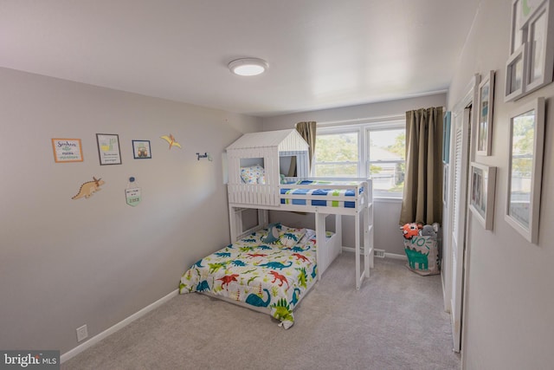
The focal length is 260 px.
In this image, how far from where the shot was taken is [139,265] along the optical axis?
9.04 ft

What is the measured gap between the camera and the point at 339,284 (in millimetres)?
3225

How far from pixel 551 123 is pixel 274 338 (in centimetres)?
240

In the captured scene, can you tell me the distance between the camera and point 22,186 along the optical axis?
195cm

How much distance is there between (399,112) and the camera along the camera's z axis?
3637 millimetres

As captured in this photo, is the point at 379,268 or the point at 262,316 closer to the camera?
the point at 262,316

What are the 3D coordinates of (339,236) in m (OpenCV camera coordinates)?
(1.00, 0.81, 4.15)

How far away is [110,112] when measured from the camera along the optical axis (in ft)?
8.15

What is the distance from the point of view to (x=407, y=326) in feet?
7.91

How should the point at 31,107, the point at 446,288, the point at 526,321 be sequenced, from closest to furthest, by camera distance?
the point at 526,321 < the point at 31,107 < the point at 446,288

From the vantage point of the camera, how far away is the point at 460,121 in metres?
2.05

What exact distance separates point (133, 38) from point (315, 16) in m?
1.03

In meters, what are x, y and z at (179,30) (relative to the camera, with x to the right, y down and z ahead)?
(-0.53, -0.85, 1.44)

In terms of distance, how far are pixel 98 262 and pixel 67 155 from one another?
991 mm

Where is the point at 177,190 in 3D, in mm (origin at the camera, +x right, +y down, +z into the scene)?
(-1208, 63, 3160)

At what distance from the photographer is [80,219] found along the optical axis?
228cm

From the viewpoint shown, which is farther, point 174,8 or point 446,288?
point 446,288

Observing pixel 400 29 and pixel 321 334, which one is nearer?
pixel 400 29

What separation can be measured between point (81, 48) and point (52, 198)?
123 centimetres

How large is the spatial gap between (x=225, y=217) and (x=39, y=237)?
2159mm

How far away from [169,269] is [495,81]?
327 centimetres

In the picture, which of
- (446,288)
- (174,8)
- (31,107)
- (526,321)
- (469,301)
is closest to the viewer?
(526,321)

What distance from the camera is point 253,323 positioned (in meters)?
2.57
